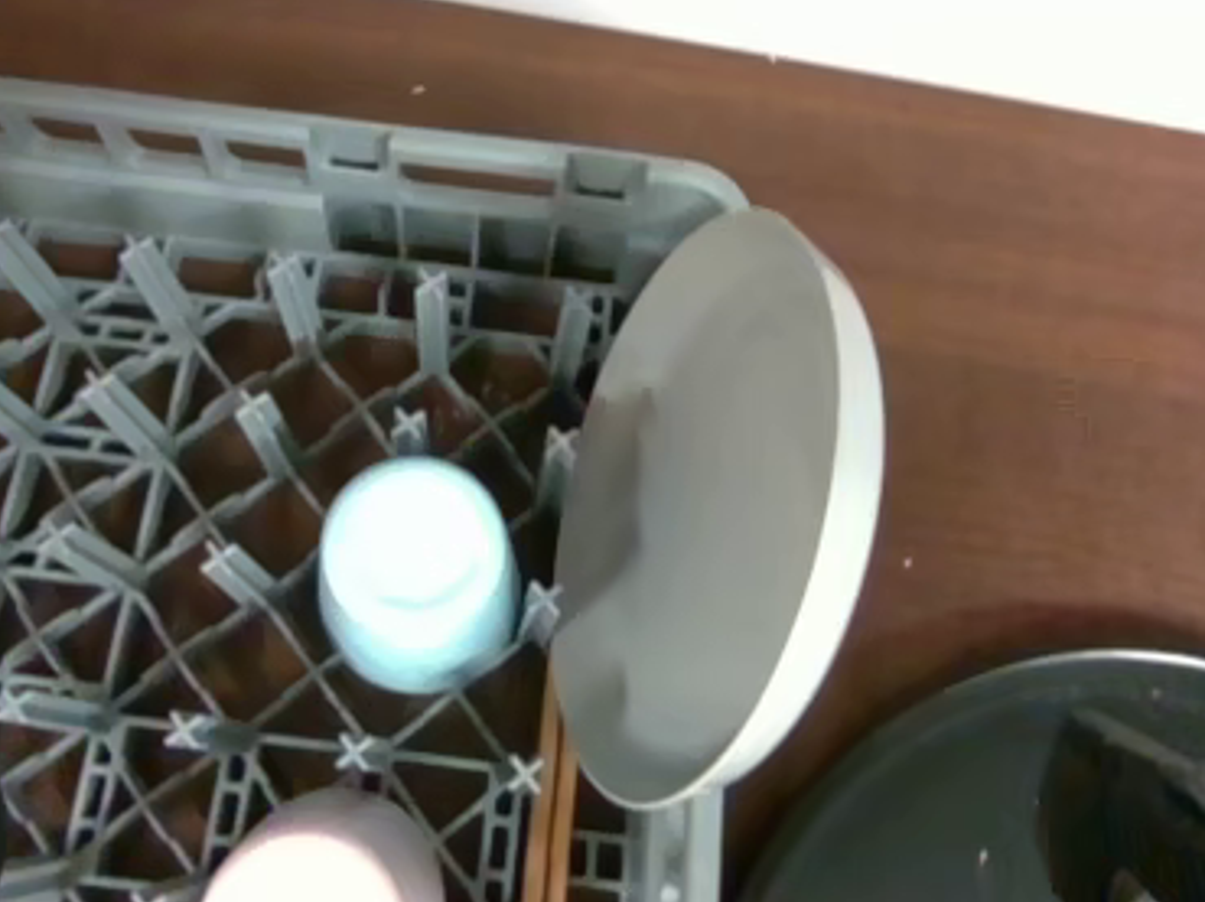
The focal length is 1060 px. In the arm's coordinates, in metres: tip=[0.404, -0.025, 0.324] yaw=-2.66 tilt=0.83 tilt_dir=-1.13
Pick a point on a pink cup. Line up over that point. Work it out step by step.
Pink cup: at (324, 890)
Spot straight below the gripper: (485, 808)
Offset right in the picture ~ -0.045 m
Offset up in the picture ~ -0.023 m
Picture right, in the arm's axes = (cos(yaw), sin(yaw)) = (cos(-2.66), sin(-2.66)) = (-0.886, -0.463)
Picture up, in the arm's axes = (-sin(yaw), cos(yaw)) = (0.463, -0.886)
Move = offset right * picture right + offset up * picture up = -0.045 * (-0.886, -0.463) + (-0.023) * (0.463, -0.886) = (0.029, 0.041) m
New position = tip + move = (0.404, -0.025) + (0.029, 0.041) = (0.433, 0.016) m
Distance to move = sqrt(0.029**2 + 0.041**2) = 0.050 m
Lined up before the move (within 0.02 m)? 0.050 >= 0.02, so no
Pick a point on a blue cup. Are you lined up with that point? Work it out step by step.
Blue cup: at (421, 571)
Spot straight below the gripper: (485, 808)
Offset right in the picture ~ -0.023 m
Offset up in the picture ~ 0.067 m
Picture right, in the arm's axes = (cos(yaw), sin(yaw)) = (cos(-2.66), sin(-2.66)) = (-0.886, -0.463)
Picture up, in the arm's axes = (-sin(yaw), cos(yaw)) = (0.463, -0.886)
Move = offset right * picture right + offset up * picture up = -0.023 * (-0.886, -0.463) + 0.067 * (0.463, -0.886) = (0.051, -0.049) m
New position = tip + move = (0.404, -0.025) + (0.051, -0.049) = (0.455, -0.074) m
Distance to move = sqrt(0.051**2 + (-0.049)**2) = 0.071 m
Lined up (within 0.02 m)? 0.071 >= 0.02, so no
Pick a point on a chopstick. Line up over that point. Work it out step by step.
Chopstick: at (552, 825)
Spot straight below the gripper: (485, 808)
Offset right in the picture ~ 0.024 m
Offset up in the picture ~ -0.006 m
Picture right, in the arm's axes = (cos(yaw), sin(yaw)) = (cos(-2.66), sin(-2.66)) = (-0.886, -0.463)
Picture up, in the arm's axes = (-sin(yaw), cos(yaw)) = (0.463, -0.886)
Move = offset right * picture right + offset up * picture up = 0.024 * (-0.886, -0.463) + (-0.006) * (0.463, -0.886) = (-0.024, -0.006) m
New position = tip + move = (0.404, -0.025) + (-0.024, -0.006) = (0.380, -0.031) m
Distance to move = sqrt((-0.024)**2 + (-0.006)**2) = 0.025 m
Lined up before the move (within 0.02 m)? 0.025 >= 0.02, so no
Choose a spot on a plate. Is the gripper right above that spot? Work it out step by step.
Plate: at (721, 548)
Spot straight below the gripper: (485, 808)
Offset right in the picture ~ 0.071 m
Offset up in the picture ~ 0.076 m
Picture right, in the arm's axes = (cos(yaw), sin(yaw)) = (cos(-2.66), sin(-2.66)) = (-0.886, -0.463)
Picture up, in the arm's axes = (-sin(yaw), cos(yaw)) = (0.463, -0.886)
Move = offset right * picture right + offset up * picture up = 0.071 * (-0.886, -0.463) + 0.076 * (0.463, -0.886) = (-0.028, -0.100) m
New position = tip + move = (0.404, -0.025) + (-0.028, -0.100) = (0.376, -0.125) m
Distance to move = sqrt((-0.028)**2 + (-0.100)**2) = 0.104 m
Lined up (within 0.02 m)? 0.104 >= 0.02, so no
